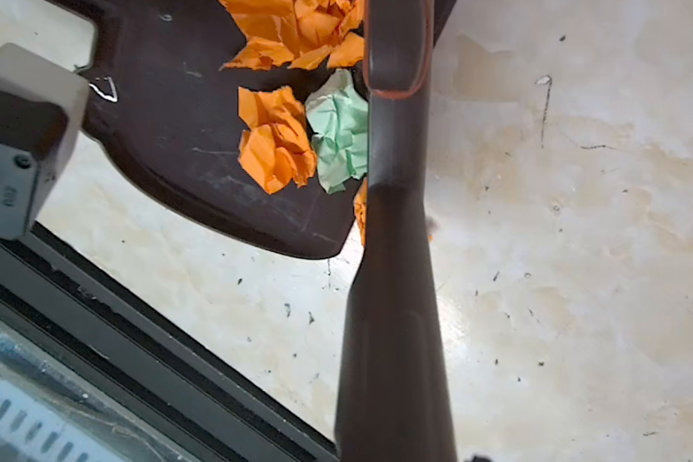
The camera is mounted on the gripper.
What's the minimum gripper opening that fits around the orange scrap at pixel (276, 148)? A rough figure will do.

32 millimeters

